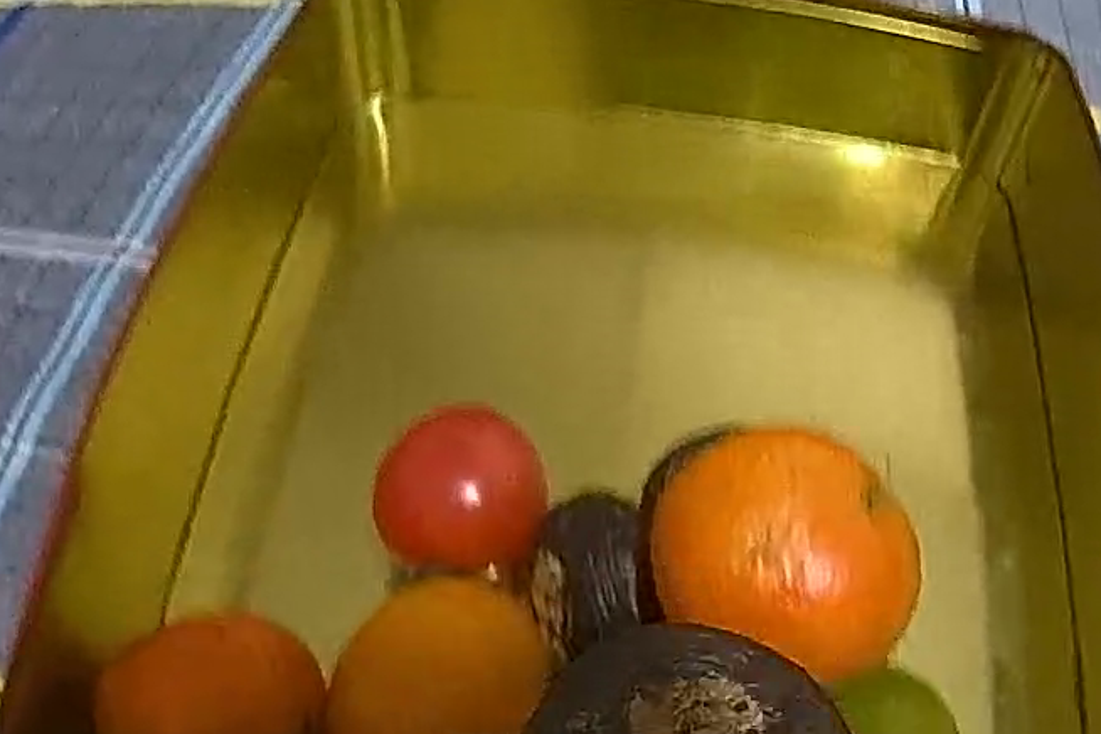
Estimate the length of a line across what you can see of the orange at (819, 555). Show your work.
Physical size ≈ 4.0 cm
Edge pixels: (660, 493), (920, 595)
Size in the image = √((920 − 660)² + (595 − 493)²) = 279 px
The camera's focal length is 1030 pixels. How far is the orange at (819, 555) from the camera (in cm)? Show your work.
Depth = focal length × physical size ÷ size in the image = 1030 × 4.0 ÷ 279 = 14.8 cm
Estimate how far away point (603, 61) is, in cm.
23.7
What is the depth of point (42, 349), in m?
0.21
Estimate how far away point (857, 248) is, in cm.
23.9
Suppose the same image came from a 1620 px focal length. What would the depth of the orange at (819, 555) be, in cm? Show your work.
Depth = focal length × physical size ÷ size in the image = 1620 × 4.0 ÷ 279 = 23.2 cm
